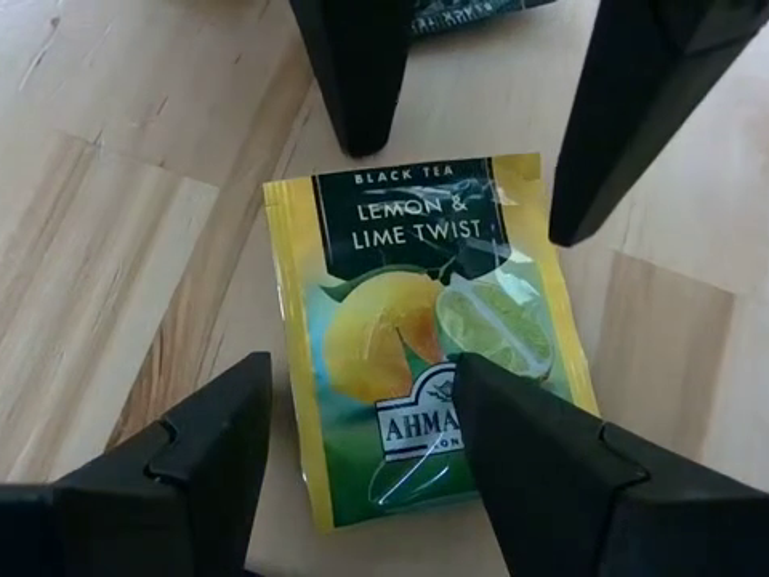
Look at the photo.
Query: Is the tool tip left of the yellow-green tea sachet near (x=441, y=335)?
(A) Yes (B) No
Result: (A)
